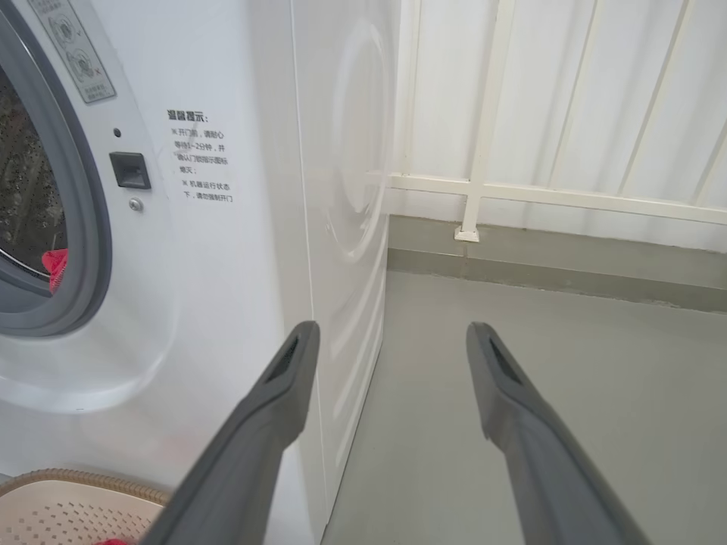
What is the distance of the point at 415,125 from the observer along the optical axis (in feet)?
3.284

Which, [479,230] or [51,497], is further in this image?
[479,230]

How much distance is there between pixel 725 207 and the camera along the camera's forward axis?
3.155 feet

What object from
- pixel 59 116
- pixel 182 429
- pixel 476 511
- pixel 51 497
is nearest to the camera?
pixel 59 116

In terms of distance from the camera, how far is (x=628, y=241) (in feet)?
3.544

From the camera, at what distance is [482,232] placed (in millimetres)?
1114

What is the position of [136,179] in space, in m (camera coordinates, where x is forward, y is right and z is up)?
(0.233, -0.141, 0.058)

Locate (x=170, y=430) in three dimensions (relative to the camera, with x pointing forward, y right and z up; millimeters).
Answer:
(333, -172, -141)

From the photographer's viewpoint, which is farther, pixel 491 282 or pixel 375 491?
pixel 491 282

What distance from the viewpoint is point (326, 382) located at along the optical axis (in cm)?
36.6

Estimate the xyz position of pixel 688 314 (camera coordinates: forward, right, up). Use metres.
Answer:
(0.869, 0.806, -0.105)

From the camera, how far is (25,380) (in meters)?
0.383

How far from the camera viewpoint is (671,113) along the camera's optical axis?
2.887 feet

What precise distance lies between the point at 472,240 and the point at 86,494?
3.097 feet

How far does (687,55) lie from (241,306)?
1159mm

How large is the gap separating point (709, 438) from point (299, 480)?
2.247ft

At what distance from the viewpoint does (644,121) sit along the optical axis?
89.0cm

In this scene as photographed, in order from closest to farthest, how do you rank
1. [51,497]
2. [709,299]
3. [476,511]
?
[51,497]
[476,511]
[709,299]

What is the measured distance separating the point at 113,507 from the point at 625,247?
4.156ft

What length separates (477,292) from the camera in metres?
0.944

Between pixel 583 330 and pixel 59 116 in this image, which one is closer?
pixel 59 116

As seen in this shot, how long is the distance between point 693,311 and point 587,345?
0.361m

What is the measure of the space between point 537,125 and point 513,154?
9.3 centimetres
